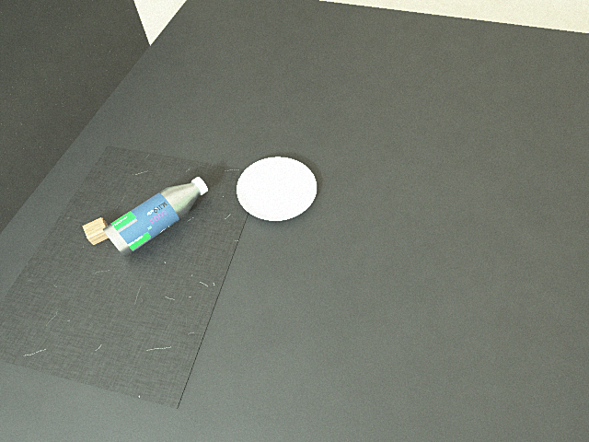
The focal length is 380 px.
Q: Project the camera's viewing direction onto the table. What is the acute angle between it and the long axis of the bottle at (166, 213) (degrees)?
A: 48°
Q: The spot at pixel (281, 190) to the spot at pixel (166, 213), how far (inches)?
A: 8 inches
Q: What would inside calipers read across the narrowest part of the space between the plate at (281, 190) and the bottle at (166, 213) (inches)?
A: 2 inches
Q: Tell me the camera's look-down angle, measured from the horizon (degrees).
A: 57°
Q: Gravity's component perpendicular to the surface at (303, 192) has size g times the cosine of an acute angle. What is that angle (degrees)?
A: 0°
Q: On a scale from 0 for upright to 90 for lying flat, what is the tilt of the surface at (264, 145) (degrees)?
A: 90°
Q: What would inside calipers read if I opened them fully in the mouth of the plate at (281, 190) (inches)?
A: 5 inches
